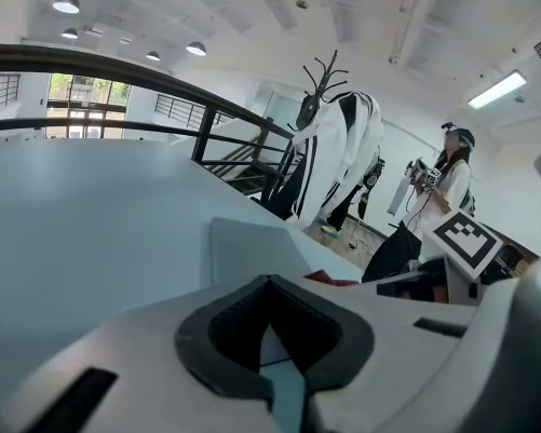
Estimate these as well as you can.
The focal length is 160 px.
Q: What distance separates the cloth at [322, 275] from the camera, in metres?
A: About 0.158 metres
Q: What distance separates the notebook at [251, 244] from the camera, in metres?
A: About 0.259 metres
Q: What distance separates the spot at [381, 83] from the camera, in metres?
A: About 2.264 metres
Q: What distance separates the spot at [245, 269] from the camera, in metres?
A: About 0.214 metres
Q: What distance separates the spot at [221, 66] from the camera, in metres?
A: About 3.402 metres
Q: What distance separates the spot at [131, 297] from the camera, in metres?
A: About 0.123 metres
